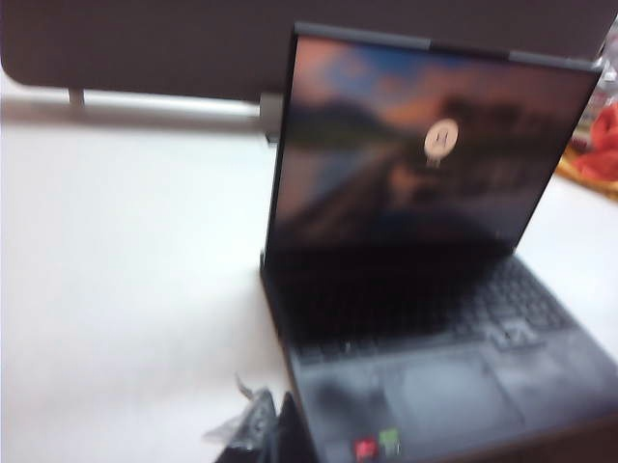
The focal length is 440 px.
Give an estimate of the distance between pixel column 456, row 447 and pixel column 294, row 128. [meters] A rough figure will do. Roughly 0.31 m.
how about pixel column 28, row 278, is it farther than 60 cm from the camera No
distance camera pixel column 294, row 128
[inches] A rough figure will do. That's 16 in.
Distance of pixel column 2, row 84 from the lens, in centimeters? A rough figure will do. It's roughly 78 cm from the lens.
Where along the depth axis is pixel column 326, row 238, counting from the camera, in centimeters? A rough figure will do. It's about 50 cm away.
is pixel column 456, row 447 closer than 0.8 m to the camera Yes
